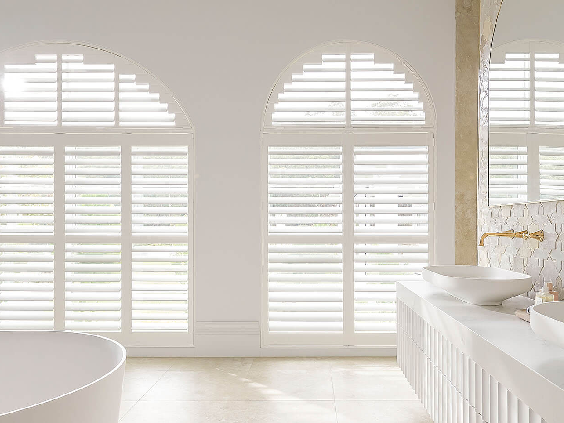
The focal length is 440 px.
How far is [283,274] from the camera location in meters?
3.21

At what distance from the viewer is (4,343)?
1.30m

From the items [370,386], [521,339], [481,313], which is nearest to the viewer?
[521,339]

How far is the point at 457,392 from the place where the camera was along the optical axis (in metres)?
1.64

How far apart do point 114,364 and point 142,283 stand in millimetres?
2110

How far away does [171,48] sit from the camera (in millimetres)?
3237

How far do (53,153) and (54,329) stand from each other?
1.31 metres

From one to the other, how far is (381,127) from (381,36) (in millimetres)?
666

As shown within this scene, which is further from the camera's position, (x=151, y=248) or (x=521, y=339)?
(x=151, y=248)

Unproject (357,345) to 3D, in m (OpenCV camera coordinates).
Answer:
(0.55, 0.98, 3.23)

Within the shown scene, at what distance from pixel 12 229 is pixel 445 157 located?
3.25m

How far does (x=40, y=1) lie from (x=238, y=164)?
1919 millimetres

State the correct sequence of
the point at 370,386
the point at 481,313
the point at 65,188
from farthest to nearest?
the point at 65,188 → the point at 370,386 → the point at 481,313

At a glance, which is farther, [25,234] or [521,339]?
[25,234]

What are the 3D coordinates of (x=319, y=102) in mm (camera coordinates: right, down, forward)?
(278, -804, 3247)

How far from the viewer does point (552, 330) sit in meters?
1.08

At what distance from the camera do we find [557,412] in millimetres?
1022

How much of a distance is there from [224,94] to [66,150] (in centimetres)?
125

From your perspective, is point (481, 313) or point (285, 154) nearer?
point (481, 313)

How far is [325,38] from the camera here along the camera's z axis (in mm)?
3225

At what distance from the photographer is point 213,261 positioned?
10.6ft

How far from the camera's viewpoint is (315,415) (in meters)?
2.35

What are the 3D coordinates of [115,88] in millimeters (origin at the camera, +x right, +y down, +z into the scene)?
(-1241, -918, 3224)
